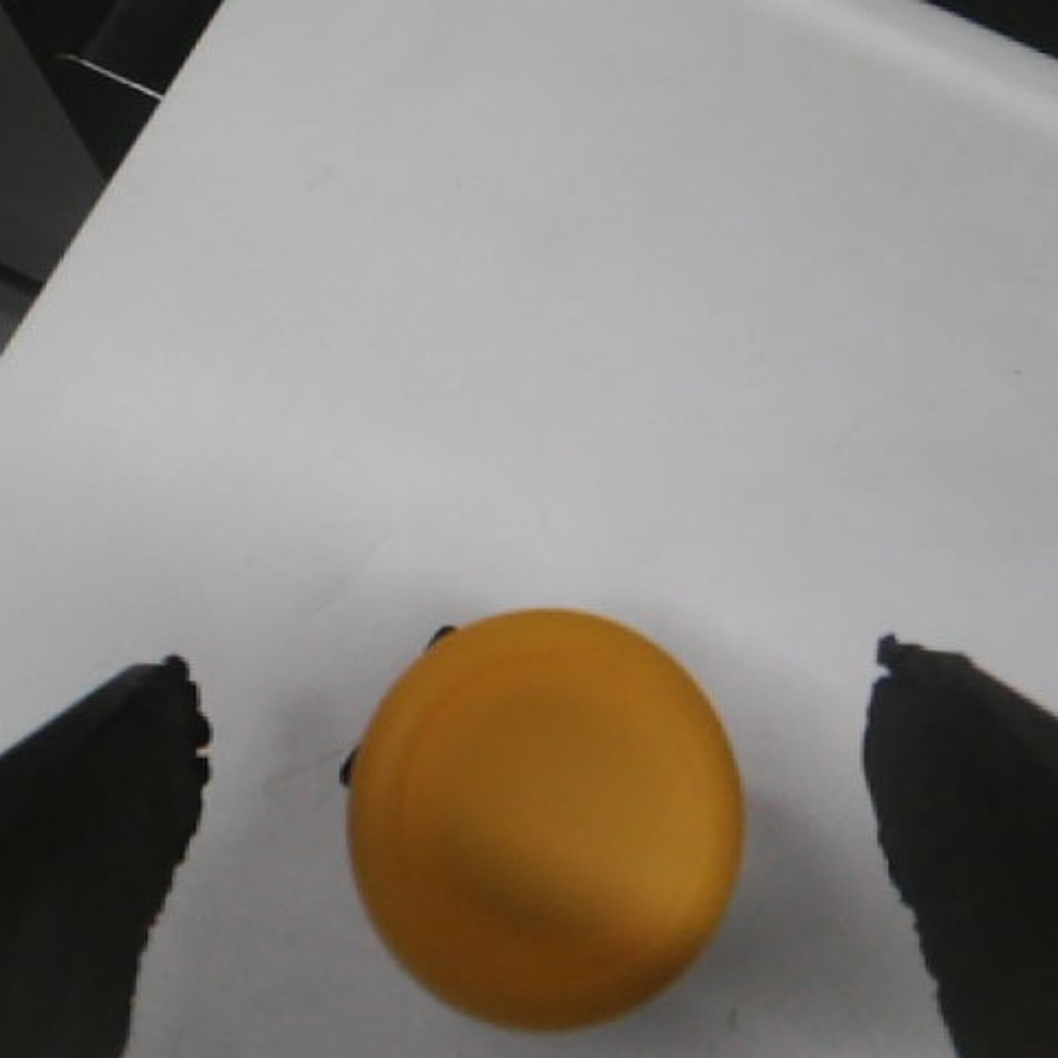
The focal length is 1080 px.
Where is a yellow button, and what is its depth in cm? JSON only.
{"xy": [547, 787], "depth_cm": 10.5}
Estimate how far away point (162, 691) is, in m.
0.11
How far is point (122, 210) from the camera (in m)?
0.20
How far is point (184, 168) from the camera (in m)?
0.20
